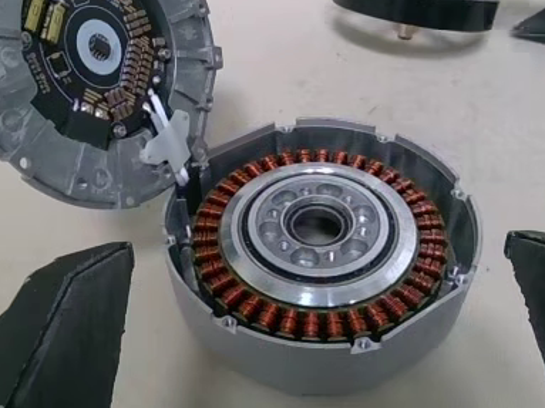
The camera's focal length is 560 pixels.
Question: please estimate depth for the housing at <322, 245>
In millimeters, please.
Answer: 163 mm

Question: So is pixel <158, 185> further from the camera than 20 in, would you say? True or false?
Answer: false

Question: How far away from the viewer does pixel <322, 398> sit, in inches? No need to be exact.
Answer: 6 in

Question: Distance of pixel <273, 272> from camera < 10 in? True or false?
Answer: true

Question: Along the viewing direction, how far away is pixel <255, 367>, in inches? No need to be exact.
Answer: 6 in

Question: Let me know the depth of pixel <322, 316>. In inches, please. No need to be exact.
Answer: 6 in

